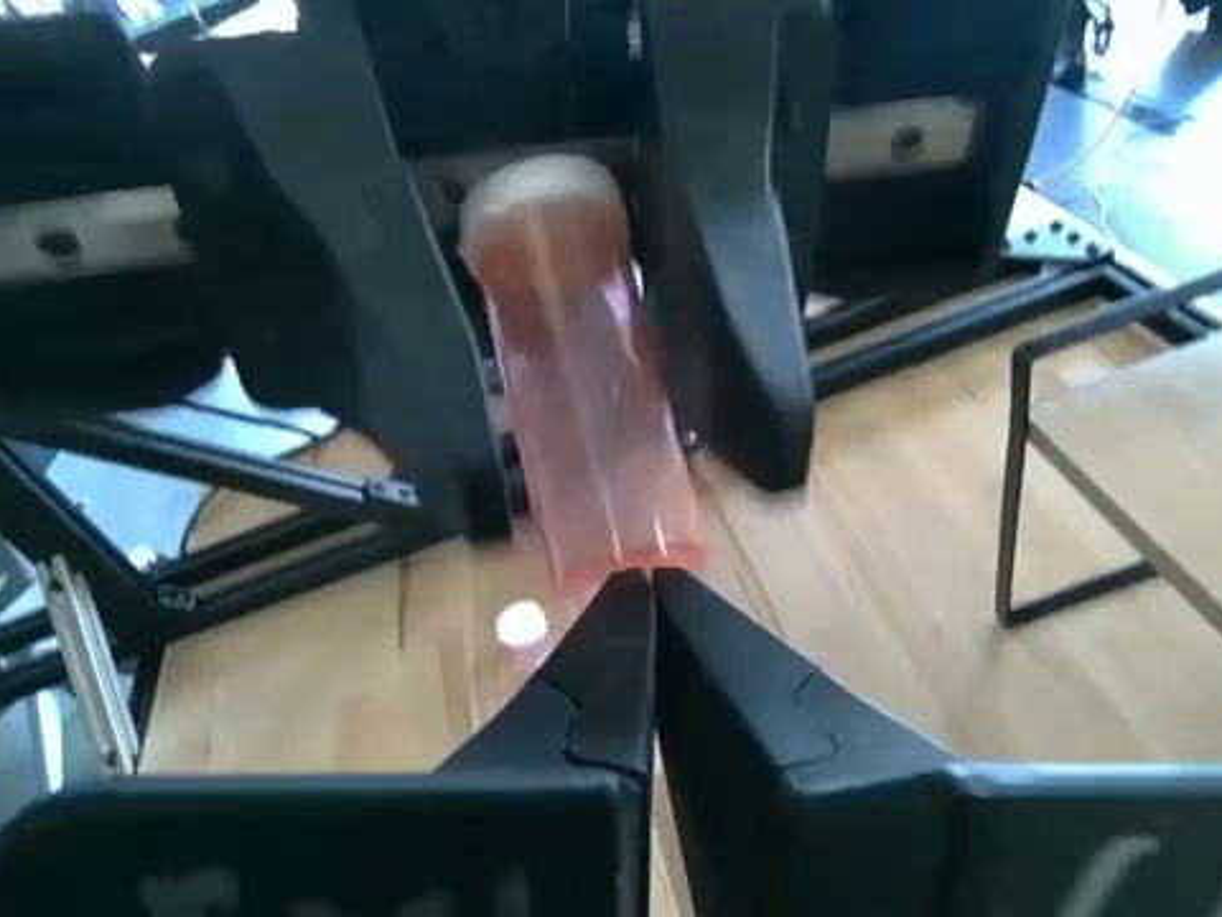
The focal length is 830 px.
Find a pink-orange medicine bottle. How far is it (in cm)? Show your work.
Position in the image: (546, 245)
Endpoints: (508, 389), (654, 353)
Apparent size = √((654 − 508)² + (389 − 353)²) = 150 px
True size ≈ 2.1 cm
Depth = focal length × true size ÷ apparent size = 830 × 2.1 ÷ 150 = 11.6 cm
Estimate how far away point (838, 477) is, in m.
0.534
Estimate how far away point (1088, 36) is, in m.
2.607
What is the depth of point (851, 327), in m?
0.615
